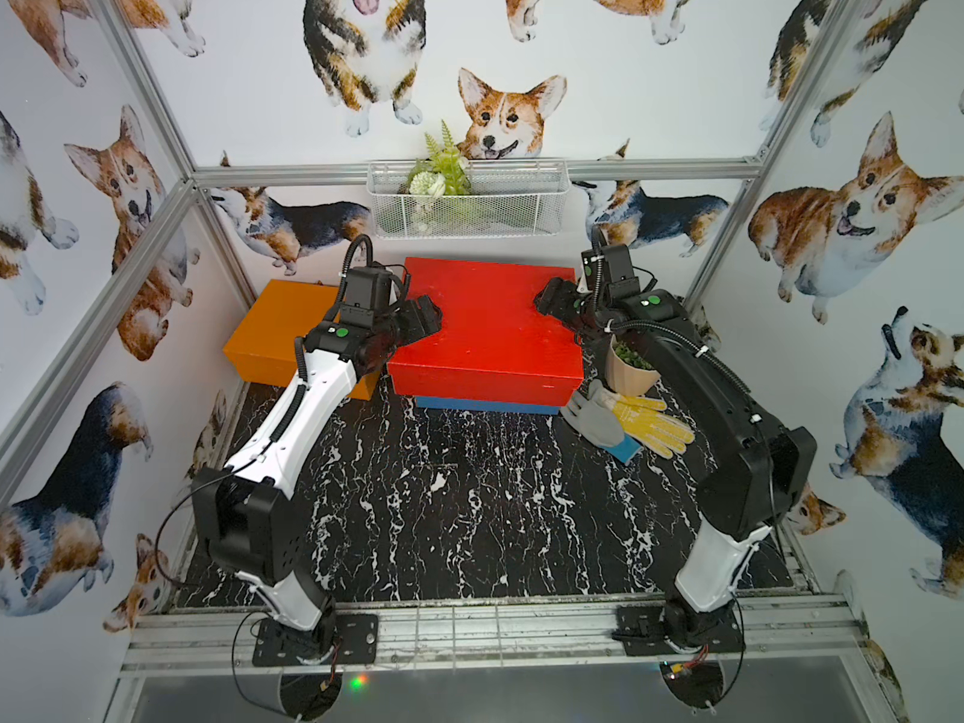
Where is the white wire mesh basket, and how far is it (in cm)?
(525, 197), 85.7 cm
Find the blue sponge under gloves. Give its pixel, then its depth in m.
(628, 448), 0.974 m
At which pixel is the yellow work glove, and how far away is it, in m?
(637, 417), 1.019 m
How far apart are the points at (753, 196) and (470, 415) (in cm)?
78.3
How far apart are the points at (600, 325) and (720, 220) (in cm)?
66.6
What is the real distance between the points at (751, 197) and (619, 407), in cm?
54.0
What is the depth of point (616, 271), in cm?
64.0
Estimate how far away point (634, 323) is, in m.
0.58
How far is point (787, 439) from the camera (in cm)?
47.9
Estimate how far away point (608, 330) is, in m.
0.60
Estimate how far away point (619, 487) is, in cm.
92.6
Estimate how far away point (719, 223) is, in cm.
107.3
